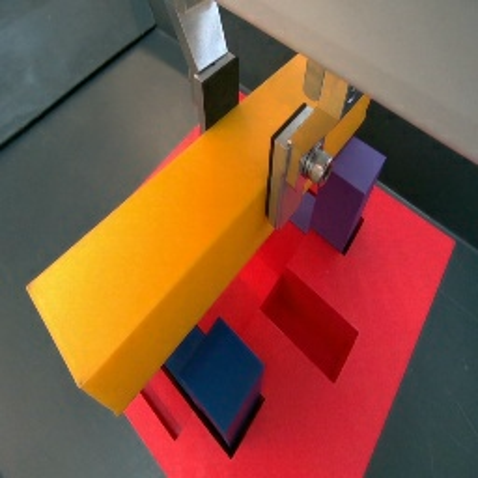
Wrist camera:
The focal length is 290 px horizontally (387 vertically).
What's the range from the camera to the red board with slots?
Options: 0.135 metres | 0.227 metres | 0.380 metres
0.227 metres
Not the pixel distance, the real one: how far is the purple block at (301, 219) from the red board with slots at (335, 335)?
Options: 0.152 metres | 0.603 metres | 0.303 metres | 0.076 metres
0.076 metres
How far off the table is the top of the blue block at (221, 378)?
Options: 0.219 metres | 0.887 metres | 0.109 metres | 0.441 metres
0.109 metres
